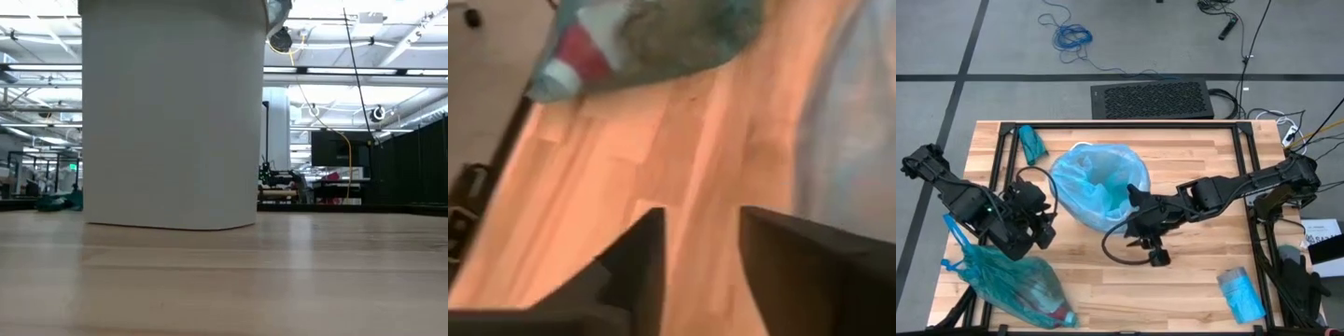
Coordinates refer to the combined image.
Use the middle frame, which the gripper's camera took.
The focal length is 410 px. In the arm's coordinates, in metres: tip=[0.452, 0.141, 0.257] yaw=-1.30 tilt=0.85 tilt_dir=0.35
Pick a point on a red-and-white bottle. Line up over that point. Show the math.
Red-and-white bottle: at (580, 55)
Spot straight below the gripper: (704, 318)
Gap right in the image ≈ -0.109 m
Gap up in the image ≈ 0.232 m
Image right, in the arm's axes = (cos(yaw), sin(yaw)) = (cos(-1.30), sin(-1.30)) = (0.267, -0.964)
Image up, in the arm's axes = (-sin(yaw), cos(yaw)) = (0.964, 0.267)
Move = gap right × image right + gap up × image up = -0.109 × (0.267, -0.964) + 0.232 × (0.964, 0.267) = (0.195, 0.167) m
Target = tip + move = (0.452, 0.141) + (0.195, 0.167) = (0.647, 0.308) m
Length of the move = √(0.195² + 0.167²) = 0.257 m
Lined up already (within 0.02 m)? 0.257 ≥ 0.02, so no
